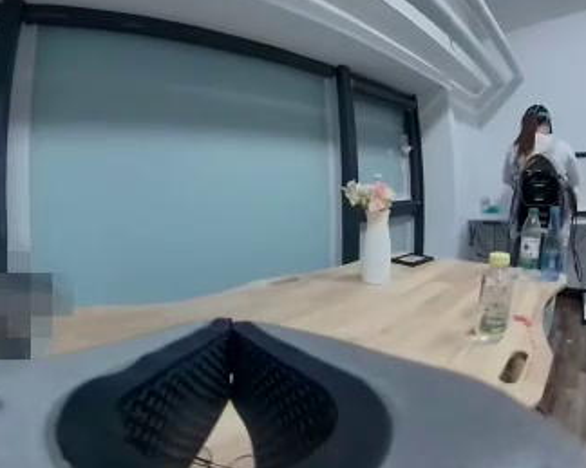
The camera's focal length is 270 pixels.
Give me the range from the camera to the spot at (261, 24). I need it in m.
0.997 meters

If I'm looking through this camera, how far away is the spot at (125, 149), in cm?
89.4 centimeters

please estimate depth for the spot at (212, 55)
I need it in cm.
106.7 centimeters

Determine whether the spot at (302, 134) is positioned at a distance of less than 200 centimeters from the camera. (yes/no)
yes

